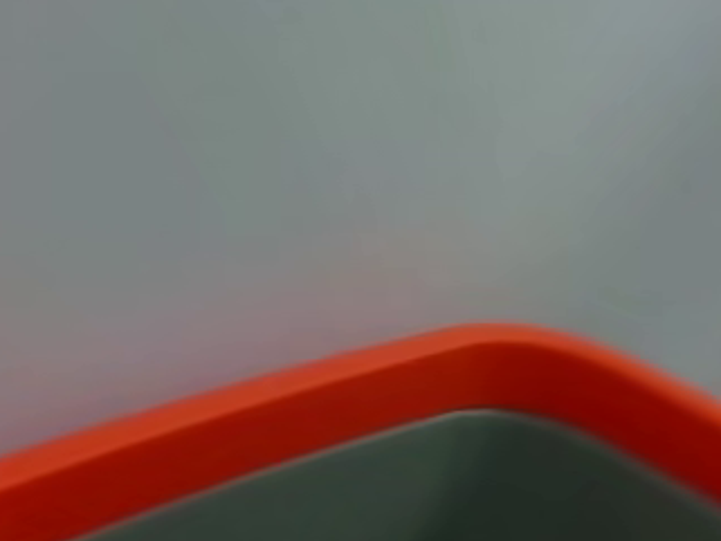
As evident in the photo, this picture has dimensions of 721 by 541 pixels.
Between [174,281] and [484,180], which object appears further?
[484,180]

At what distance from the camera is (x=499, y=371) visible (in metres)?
0.385

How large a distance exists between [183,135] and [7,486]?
8.4 centimetres

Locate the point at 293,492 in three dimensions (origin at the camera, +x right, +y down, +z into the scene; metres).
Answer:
(-0.017, 0.056, 0.350)

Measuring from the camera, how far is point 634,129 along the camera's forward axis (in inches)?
17.06

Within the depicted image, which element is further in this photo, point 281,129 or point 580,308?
point 580,308

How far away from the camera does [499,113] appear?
37.9cm

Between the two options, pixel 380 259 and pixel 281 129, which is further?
pixel 380 259

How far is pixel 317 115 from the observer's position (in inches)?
12.91

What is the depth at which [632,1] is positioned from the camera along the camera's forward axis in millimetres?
398

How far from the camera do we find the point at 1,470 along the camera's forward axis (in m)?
0.283

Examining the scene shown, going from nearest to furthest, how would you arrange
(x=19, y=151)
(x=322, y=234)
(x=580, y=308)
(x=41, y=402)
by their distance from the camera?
(x=19, y=151)
(x=41, y=402)
(x=322, y=234)
(x=580, y=308)

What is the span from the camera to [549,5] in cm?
37.1

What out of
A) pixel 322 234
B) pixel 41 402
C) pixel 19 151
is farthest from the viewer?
pixel 322 234

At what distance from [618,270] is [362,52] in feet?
0.571

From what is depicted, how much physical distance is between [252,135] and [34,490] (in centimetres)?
9.3

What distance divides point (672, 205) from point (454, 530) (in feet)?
0.469

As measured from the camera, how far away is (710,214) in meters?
0.498

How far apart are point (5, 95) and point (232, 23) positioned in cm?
5.6

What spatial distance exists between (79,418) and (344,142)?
0.093 meters

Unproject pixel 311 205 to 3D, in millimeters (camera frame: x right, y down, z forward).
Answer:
(-12, -16, 342)

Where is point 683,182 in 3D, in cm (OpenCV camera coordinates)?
(10.9, -3.0, 47.2)

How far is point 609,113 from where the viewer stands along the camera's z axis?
0.418 metres
